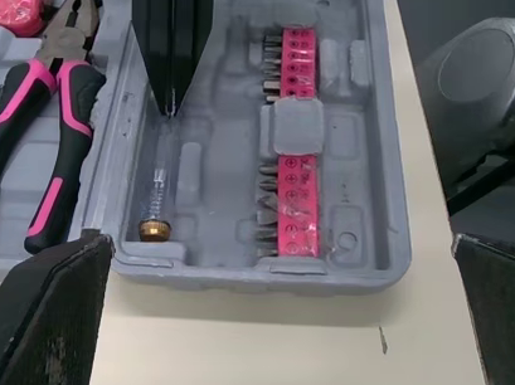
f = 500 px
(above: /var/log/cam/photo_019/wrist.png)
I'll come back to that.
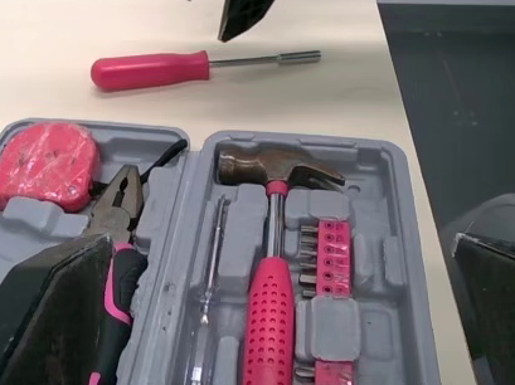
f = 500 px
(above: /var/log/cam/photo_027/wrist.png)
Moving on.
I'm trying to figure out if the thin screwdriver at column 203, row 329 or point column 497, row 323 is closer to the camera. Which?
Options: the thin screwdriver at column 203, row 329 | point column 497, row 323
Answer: point column 497, row 323
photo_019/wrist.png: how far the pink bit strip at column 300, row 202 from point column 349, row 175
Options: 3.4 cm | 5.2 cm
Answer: 3.4 cm
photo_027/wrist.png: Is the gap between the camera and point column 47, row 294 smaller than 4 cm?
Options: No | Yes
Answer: No
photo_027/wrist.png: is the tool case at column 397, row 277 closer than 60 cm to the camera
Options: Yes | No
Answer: Yes
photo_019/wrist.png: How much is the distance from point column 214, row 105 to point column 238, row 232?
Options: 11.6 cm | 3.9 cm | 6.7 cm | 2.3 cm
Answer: 6.7 cm
